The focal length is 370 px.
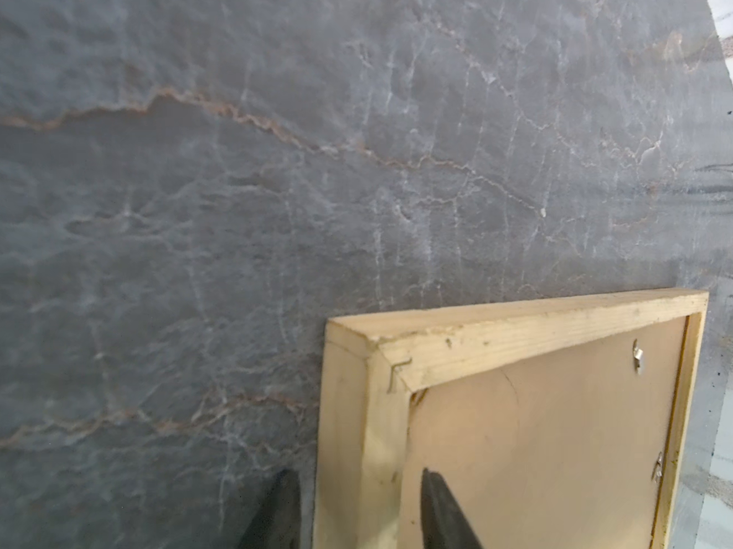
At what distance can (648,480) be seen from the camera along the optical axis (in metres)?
0.272

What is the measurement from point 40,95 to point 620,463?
301mm

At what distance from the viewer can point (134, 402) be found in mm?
74

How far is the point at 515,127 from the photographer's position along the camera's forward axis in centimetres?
14.1

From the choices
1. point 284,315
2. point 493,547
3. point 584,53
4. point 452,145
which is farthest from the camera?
point 584,53

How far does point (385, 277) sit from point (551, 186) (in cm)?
9.8

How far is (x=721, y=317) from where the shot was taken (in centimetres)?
43.9

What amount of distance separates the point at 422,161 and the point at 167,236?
0.074 meters

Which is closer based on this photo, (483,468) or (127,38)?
(127,38)

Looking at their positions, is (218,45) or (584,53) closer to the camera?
(218,45)

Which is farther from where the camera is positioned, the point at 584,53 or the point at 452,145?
the point at 584,53

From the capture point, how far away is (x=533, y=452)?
0.156 m

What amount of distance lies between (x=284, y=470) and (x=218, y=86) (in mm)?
87

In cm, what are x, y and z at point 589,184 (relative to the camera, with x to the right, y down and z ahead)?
(11.0, -4.2, 18.5)

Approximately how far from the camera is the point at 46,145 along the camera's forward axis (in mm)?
62

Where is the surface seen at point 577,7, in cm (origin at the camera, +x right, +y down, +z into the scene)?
(9.1, -10.7, 16.1)

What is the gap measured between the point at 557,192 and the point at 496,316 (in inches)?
3.15

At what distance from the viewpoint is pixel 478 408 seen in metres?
0.126

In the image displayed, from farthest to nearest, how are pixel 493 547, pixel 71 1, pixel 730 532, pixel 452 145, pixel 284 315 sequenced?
pixel 730 532
pixel 493 547
pixel 452 145
pixel 284 315
pixel 71 1

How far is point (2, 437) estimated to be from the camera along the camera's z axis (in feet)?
0.204

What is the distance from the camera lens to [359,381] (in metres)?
0.087

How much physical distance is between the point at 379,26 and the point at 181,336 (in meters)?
0.088

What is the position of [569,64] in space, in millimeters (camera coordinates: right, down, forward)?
(88, -85, 161)
